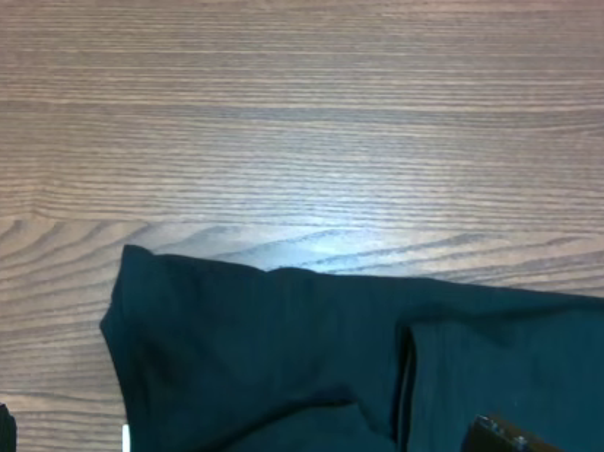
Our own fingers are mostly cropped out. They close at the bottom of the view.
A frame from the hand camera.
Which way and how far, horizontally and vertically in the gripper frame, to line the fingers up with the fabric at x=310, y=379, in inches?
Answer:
right by 1.8 inches and down by 5.5 inches
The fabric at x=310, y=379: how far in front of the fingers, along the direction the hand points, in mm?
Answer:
about 183 millimetres
